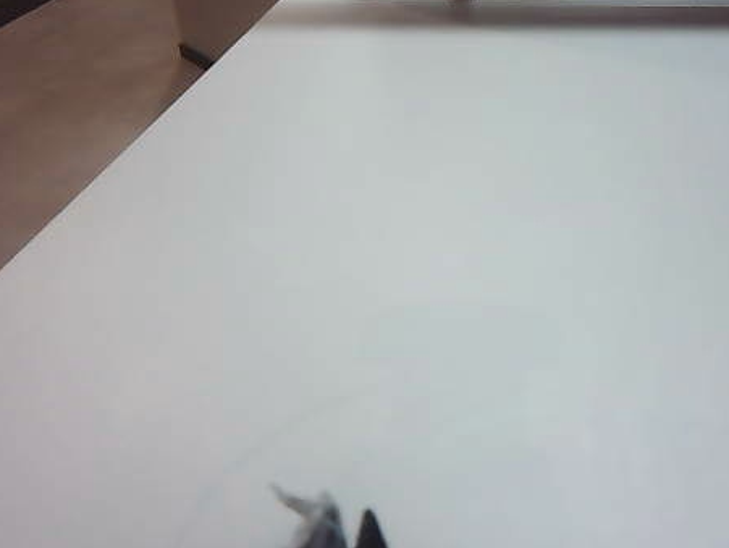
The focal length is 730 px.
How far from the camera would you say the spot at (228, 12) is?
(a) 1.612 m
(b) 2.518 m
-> b
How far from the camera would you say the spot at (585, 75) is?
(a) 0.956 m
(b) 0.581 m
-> b
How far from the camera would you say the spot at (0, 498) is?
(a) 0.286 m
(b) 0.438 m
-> a
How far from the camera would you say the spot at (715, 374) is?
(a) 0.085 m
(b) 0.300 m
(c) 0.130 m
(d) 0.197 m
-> b
